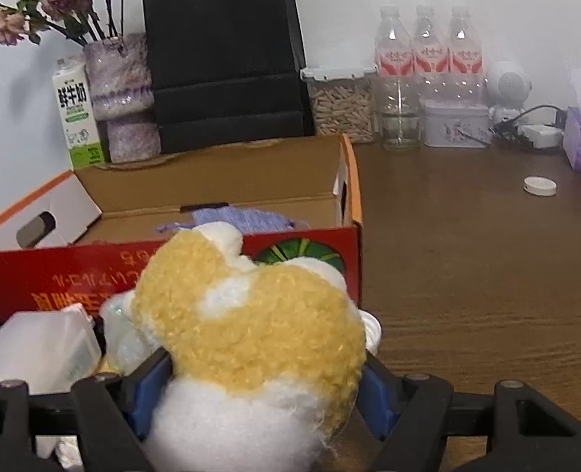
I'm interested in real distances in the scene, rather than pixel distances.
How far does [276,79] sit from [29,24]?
18.67 inches

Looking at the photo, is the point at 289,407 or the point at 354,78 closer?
the point at 289,407

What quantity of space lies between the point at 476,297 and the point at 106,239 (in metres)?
0.378

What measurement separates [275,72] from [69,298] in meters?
0.503

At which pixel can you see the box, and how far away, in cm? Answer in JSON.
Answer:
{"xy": [116, 267], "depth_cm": 26.6}

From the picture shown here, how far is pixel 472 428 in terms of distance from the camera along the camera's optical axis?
0.276ft

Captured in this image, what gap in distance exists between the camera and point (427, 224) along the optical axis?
39.9 centimetres

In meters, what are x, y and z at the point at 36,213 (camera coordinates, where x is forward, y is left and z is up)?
(0.403, 0.270, 0.026)

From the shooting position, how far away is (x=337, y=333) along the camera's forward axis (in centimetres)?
11.0

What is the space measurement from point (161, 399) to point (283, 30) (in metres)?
0.634

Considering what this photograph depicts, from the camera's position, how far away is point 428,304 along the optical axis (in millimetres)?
290

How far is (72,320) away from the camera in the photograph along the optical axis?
224 millimetres

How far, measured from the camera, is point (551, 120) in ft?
2.247

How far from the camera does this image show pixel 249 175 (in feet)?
1.563

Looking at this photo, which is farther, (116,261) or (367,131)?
(367,131)

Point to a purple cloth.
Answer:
(239, 220)

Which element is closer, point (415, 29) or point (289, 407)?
point (289, 407)

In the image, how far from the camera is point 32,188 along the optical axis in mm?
976

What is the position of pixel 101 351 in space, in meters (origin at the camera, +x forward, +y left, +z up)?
(0.249, 0.120, -0.073)
